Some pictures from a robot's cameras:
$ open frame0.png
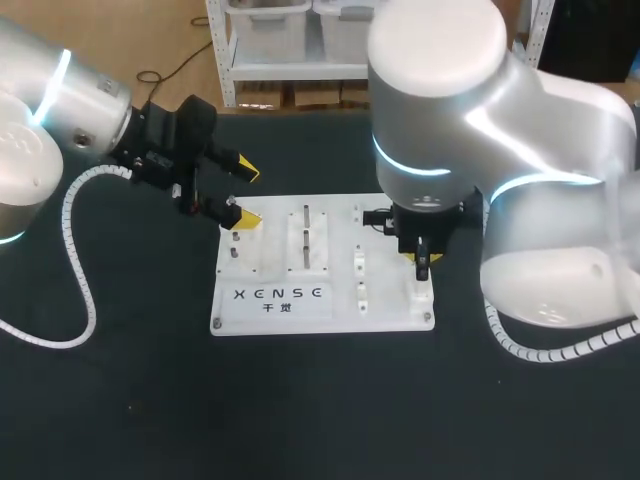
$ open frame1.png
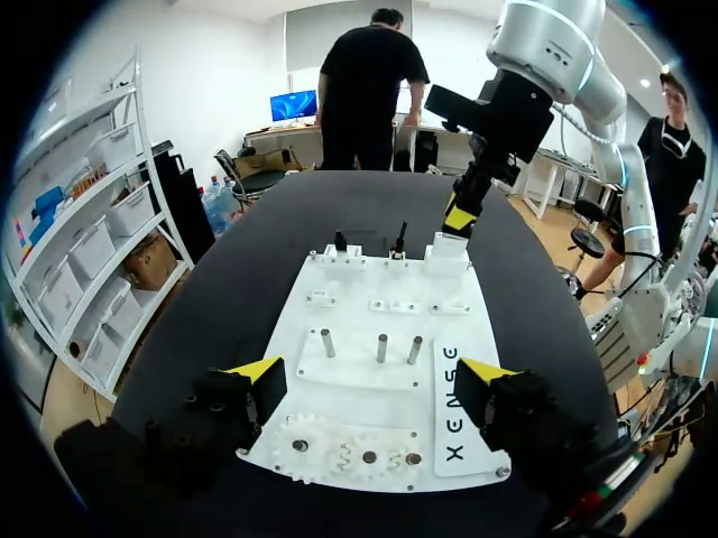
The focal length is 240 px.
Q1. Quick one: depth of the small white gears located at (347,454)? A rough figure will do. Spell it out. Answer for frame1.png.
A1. Fifteen centimetres.

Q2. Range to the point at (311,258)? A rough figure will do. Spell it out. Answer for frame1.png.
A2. Thirty-six centimetres.

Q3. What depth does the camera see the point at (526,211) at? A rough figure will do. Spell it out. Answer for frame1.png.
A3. Two hundred twenty centimetres.

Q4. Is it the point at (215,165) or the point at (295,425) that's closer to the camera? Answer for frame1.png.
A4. The point at (295,425).

